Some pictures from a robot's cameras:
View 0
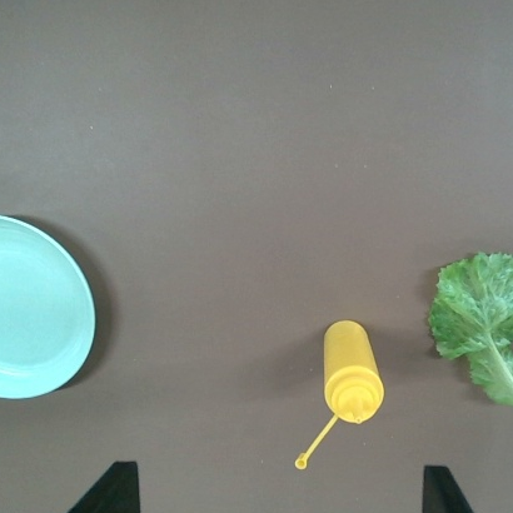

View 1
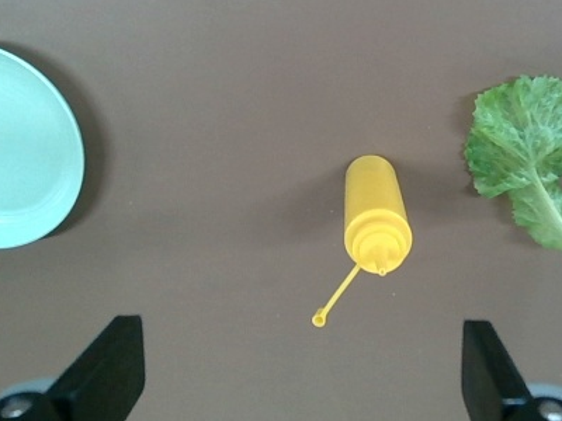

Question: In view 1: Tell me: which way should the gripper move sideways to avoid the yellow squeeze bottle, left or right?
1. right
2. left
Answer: 2

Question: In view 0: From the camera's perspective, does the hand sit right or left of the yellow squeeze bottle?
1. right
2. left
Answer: 2

